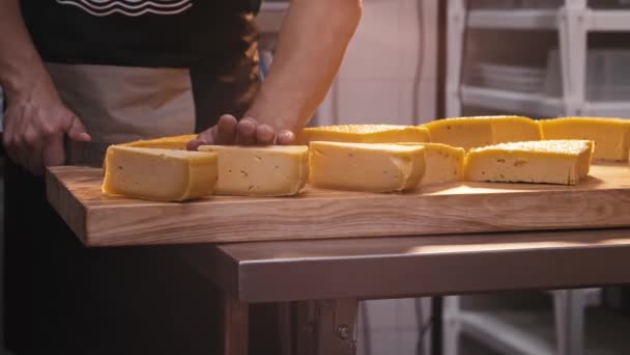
The cheese wedge @ <365, 134> has a depth from the camera of 1.65 metres.
The overall length of the cheese wedge @ <365, 134> works out to 0.13 metres.
